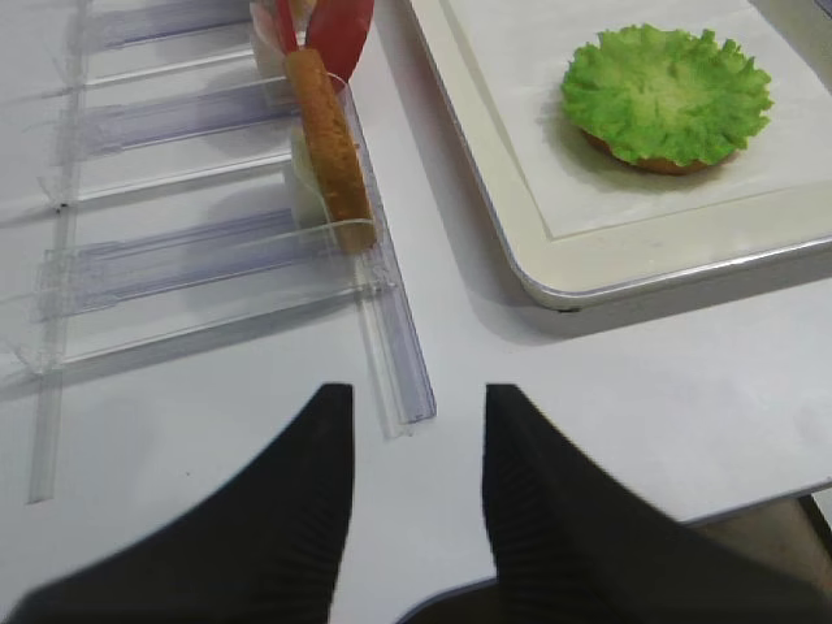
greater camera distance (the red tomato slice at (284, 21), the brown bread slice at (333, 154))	the red tomato slice
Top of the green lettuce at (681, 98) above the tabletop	2.7 centimetres
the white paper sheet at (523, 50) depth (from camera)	43.1 centimetres
